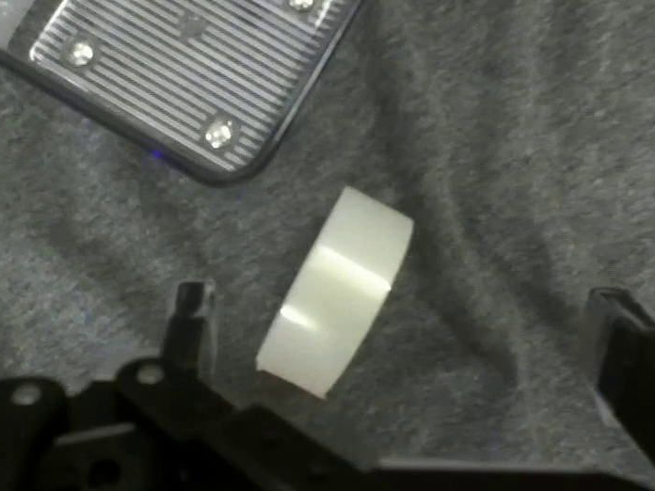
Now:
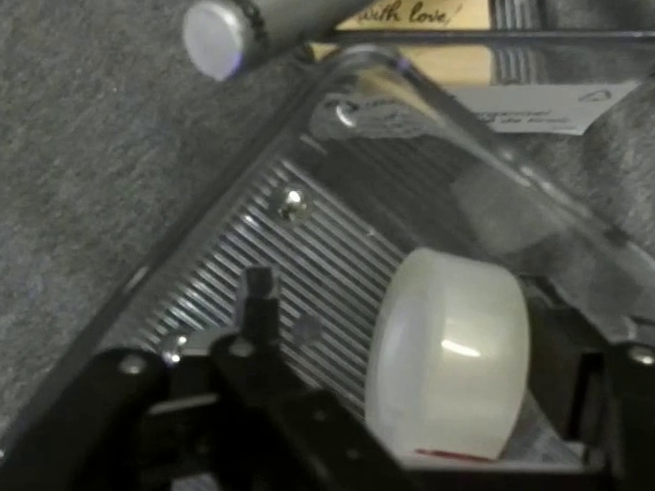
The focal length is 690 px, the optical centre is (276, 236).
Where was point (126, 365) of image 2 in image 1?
on the gripper
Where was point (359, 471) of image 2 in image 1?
on the gripper
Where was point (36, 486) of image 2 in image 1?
on the gripper
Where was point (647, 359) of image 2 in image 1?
on the gripper
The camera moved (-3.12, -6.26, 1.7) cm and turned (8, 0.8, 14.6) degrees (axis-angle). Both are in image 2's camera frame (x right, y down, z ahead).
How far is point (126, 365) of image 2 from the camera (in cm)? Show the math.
Match in image 1: it moves with the camera, so can't triangulate
Estimated depth: about 11.6 cm
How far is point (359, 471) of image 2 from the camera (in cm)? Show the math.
Match in image 1: it moves with the camera, so can't triangulate
Estimated depth: about 8.6 cm
